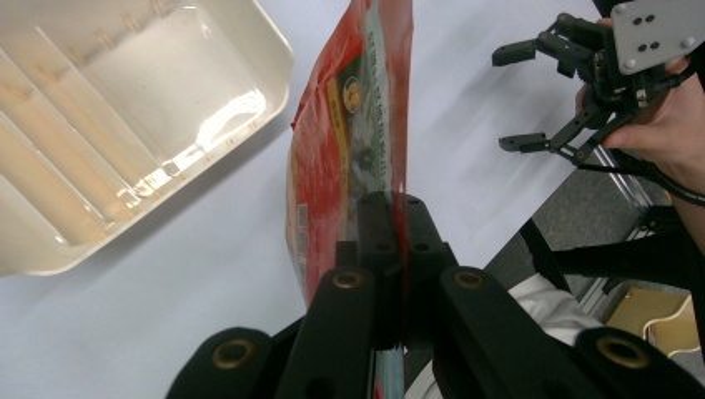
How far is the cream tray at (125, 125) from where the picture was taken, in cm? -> The camera is 29.8 centimetres from the cream tray at (125, 125).
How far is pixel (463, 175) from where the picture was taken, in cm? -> The camera is 39.8 centimetres from pixel (463, 175).
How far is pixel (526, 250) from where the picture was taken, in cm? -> The camera is 60.1 centimetres from pixel (526, 250).
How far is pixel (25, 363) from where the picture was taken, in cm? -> The camera is 28.0 centimetres from pixel (25, 363).
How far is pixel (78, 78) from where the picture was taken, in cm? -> The camera is 28.7 centimetres from pixel (78, 78).
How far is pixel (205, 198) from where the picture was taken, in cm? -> The camera is 32.0 centimetres from pixel (205, 198).
